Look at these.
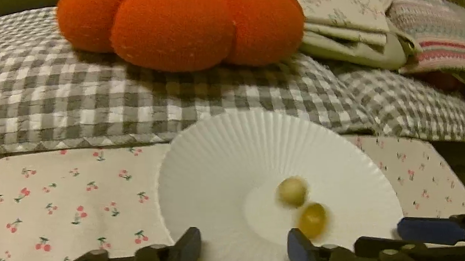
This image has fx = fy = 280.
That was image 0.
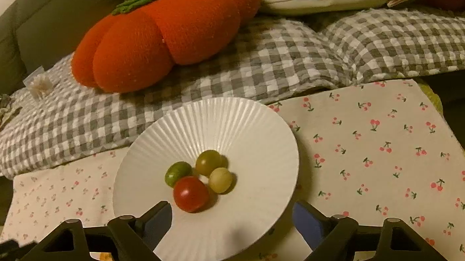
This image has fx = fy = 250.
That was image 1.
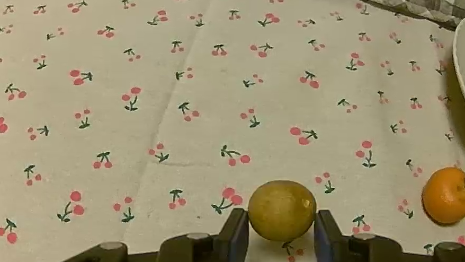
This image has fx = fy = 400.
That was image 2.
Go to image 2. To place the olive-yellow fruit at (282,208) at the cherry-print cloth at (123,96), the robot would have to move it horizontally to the left in the image.
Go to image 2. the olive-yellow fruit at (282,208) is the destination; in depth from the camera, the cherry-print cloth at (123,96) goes closer
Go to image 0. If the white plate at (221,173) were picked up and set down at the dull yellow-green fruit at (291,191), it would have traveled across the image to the right.
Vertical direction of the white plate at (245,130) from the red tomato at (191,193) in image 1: up
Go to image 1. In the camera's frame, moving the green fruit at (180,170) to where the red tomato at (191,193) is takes 1.7 cm right, 2.1 cm down and 2.9 cm back.
